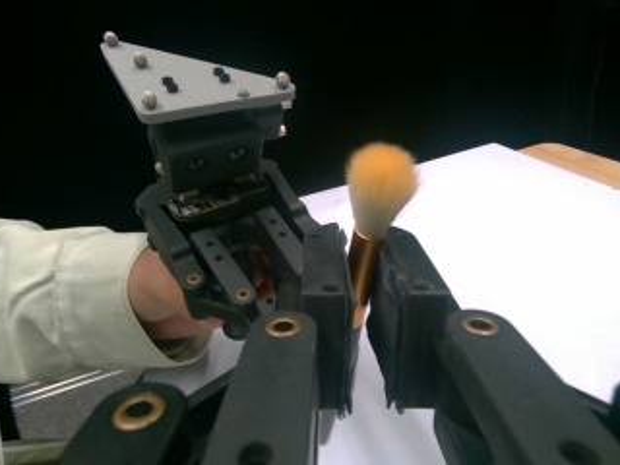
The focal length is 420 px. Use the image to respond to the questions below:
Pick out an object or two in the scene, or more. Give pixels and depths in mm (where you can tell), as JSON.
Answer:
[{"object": "brush", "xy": [365, 262], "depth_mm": 92}, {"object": "orange bristle tuft", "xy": [380, 188]}]

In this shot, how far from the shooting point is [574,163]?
21.69 inches

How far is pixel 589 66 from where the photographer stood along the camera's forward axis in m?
1.220

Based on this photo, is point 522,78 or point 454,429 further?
point 522,78

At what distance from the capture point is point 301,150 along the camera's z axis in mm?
1018

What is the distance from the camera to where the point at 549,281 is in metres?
0.339

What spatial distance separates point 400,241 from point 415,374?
28mm

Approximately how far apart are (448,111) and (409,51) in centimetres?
21.4

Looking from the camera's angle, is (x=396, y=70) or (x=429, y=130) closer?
(x=396, y=70)

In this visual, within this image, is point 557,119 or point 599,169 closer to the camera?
point 599,169

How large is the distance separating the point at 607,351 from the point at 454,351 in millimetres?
276

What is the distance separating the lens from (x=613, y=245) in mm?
365

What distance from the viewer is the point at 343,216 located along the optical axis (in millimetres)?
497

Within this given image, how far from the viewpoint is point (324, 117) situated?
3.316 ft

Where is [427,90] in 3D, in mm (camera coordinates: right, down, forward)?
(311, -377, 1106)

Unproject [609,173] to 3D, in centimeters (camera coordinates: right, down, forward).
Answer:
(37.5, -7.4, 51.5)

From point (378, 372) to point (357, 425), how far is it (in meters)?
0.043

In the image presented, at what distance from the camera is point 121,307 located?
0.244 meters
